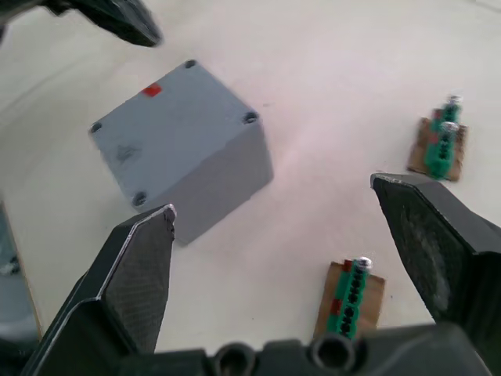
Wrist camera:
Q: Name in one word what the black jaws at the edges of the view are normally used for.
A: Gripping
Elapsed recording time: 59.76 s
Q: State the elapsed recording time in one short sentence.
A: The elapsed recording time is 59.76 s.
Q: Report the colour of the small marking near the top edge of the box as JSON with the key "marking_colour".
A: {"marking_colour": "red"}
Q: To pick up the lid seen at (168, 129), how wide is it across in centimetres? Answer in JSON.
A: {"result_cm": 7.3}
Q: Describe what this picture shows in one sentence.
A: A wrist-mounted or hand-held camera looks past black gripper fingers at a pale surface holding a grey box with dark corner fasteners and two small green parts on brown bases.
